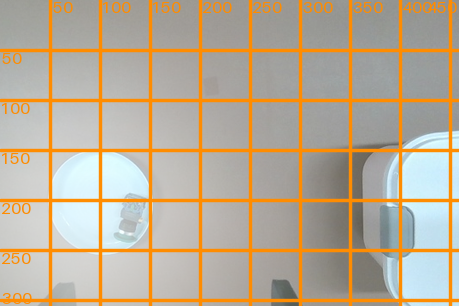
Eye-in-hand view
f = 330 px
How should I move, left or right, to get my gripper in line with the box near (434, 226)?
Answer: right
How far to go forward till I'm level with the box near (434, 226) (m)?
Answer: 0.240 m
